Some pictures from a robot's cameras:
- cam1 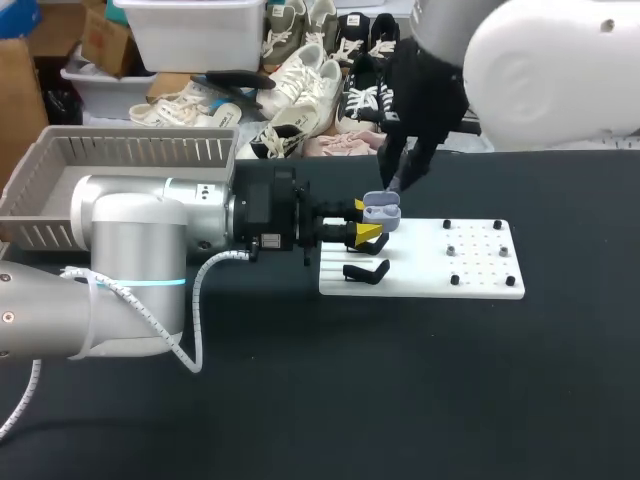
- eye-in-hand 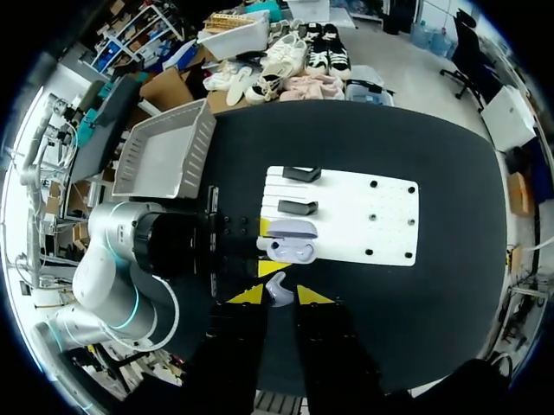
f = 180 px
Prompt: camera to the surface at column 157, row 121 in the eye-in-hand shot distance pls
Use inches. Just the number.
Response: 15.7

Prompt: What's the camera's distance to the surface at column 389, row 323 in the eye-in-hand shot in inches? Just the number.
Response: 10.4

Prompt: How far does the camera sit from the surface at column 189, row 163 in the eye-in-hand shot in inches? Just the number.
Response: 13.2

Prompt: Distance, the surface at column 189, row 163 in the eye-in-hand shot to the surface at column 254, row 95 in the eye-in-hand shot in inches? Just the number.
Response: 19.4

